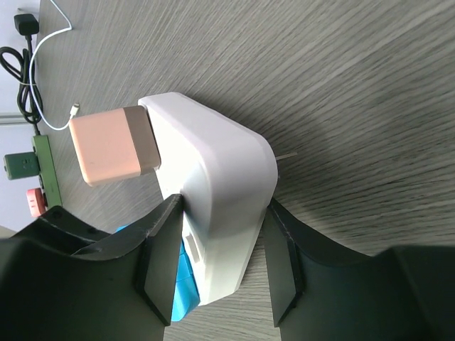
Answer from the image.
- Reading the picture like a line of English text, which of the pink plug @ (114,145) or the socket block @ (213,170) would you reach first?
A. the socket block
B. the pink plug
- B
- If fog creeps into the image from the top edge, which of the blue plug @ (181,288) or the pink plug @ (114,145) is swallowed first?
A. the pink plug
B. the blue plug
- A
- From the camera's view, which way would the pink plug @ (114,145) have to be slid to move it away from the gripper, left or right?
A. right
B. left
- B
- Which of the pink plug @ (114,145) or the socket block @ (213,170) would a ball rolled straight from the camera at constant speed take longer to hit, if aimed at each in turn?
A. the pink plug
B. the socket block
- A
